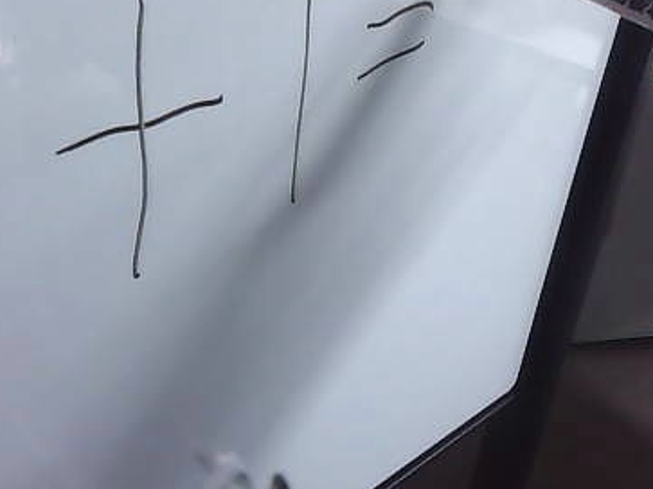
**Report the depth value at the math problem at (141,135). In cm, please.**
27.8 cm or so.

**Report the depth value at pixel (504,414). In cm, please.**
67.8 cm or so.

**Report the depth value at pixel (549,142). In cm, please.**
48.4 cm or so.

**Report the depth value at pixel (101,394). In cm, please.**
32.8 cm or so.

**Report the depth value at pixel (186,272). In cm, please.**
32.6 cm or so.

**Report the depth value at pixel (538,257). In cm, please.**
55.7 cm or so.

